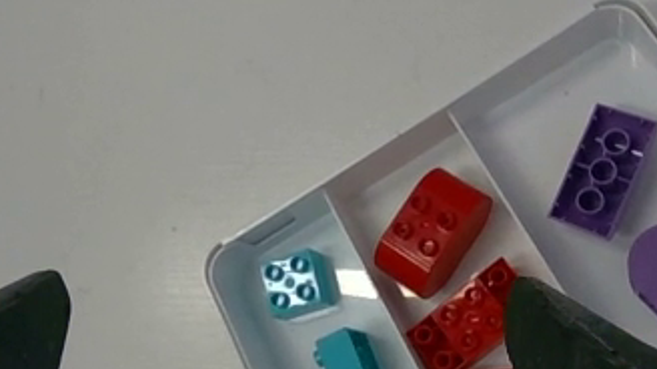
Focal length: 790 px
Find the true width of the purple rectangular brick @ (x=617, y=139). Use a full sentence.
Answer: The purple rectangular brick @ (x=617, y=139) has a width of 32 millimeters.
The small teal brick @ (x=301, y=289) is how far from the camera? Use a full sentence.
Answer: Along the camera's viewing axis, the small teal brick @ (x=301, y=289) is 432 millimeters out.
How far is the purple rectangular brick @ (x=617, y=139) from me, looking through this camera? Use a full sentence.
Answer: The camera is separated from the purple rectangular brick @ (x=617, y=139) by 395 millimeters.
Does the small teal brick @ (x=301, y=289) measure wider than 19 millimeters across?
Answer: yep
